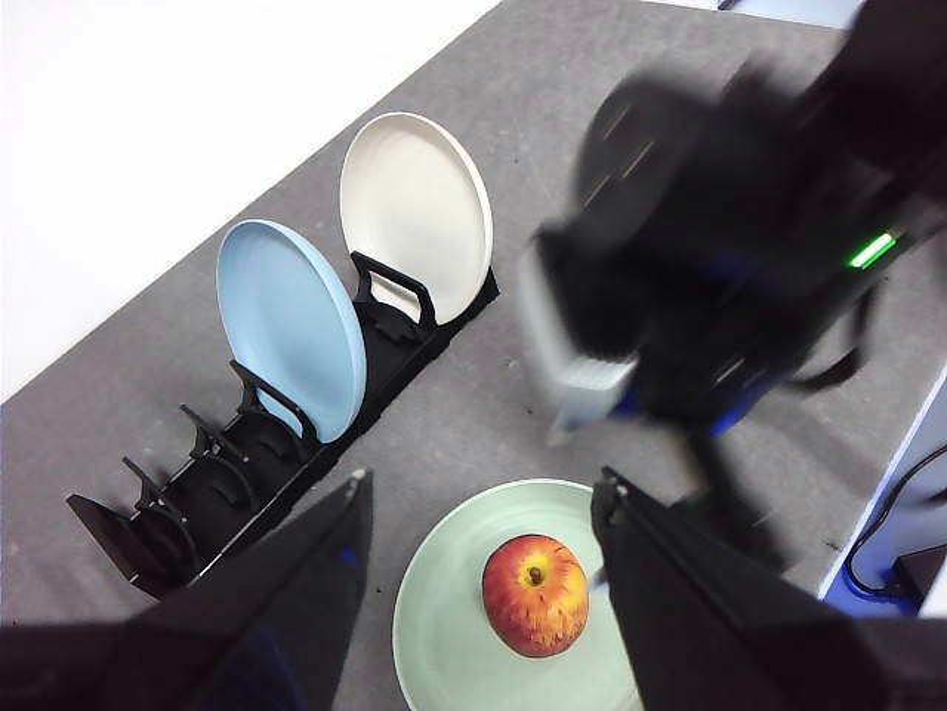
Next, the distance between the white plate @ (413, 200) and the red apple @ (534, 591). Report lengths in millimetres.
394

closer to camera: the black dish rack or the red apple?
red apple

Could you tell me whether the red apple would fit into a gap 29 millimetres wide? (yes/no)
No.

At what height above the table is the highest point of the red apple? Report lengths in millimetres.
77

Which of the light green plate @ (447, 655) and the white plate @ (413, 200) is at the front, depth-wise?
light green plate

